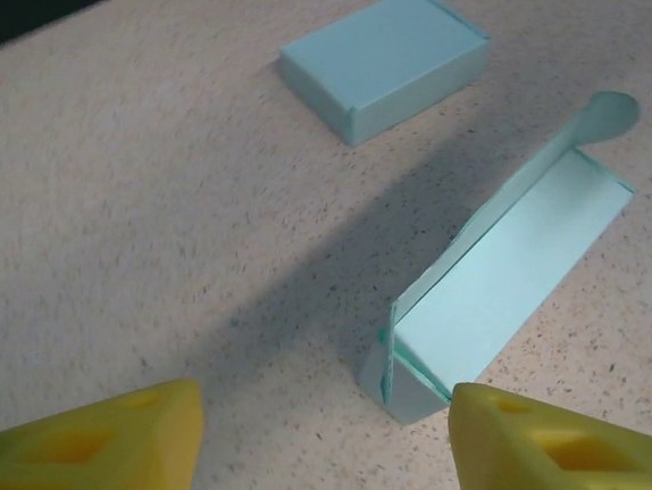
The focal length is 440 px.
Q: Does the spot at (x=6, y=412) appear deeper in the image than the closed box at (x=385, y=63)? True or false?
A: False.
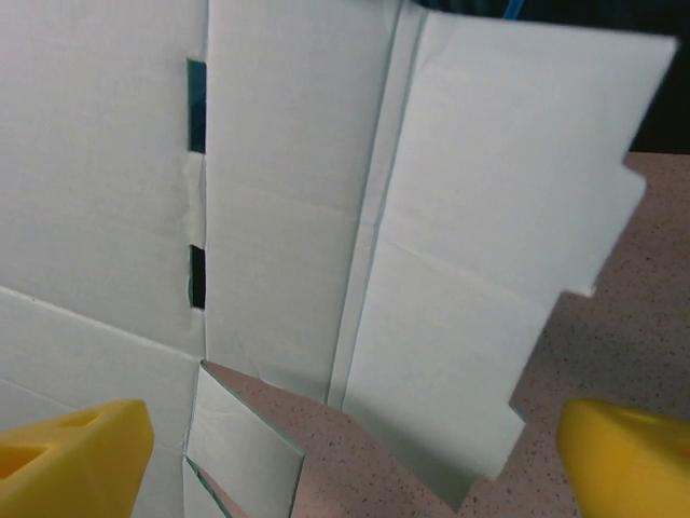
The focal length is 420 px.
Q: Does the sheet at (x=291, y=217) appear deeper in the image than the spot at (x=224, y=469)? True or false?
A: False.
